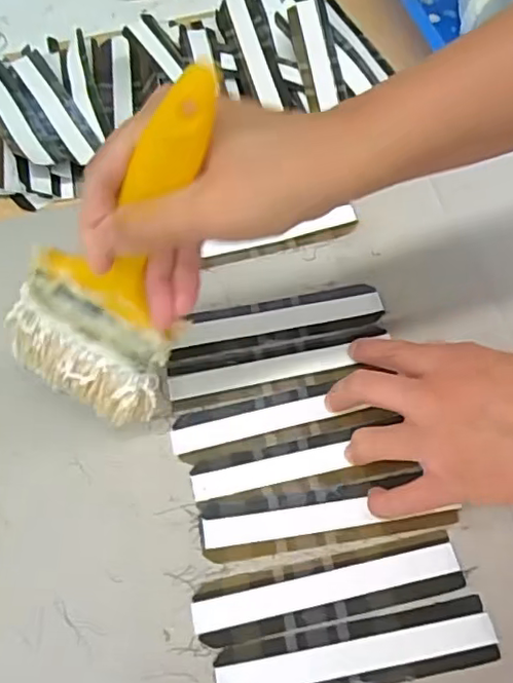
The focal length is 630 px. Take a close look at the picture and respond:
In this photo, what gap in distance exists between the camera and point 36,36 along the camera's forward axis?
0.542 m

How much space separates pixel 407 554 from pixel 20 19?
0.529 m

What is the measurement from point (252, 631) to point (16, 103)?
40.2 centimetres

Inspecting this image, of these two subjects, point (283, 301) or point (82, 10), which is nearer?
point (283, 301)

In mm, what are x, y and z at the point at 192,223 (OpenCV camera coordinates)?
(-25, -46, 247)

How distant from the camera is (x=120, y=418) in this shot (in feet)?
1.132

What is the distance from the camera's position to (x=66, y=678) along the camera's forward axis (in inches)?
12.37

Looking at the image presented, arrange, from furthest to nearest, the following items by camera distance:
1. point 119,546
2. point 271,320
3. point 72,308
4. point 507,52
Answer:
point 271,320 → point 119,546 → point 72,308 → point 507,52

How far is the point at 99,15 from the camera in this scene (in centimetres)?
55.1

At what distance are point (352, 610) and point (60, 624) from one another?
152 mm

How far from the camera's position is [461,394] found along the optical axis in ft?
1.054

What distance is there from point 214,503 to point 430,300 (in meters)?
0.192

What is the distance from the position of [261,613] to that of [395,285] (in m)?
0.222

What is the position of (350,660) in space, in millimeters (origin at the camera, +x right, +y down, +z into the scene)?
(47, 161, 320)

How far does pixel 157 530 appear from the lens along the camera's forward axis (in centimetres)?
35.0

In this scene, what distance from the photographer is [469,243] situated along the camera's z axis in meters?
0.446

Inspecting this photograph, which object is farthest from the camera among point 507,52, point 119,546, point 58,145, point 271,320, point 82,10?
point 82,10

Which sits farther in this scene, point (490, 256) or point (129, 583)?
point (490, 256)

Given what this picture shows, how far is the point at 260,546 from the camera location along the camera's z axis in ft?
1.135

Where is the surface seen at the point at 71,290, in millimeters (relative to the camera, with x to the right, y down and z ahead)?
(-89, -25, 301)

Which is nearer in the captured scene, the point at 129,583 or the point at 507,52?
the point at 507,52

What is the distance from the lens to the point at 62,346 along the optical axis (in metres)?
0.328

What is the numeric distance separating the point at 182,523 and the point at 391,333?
176 mm
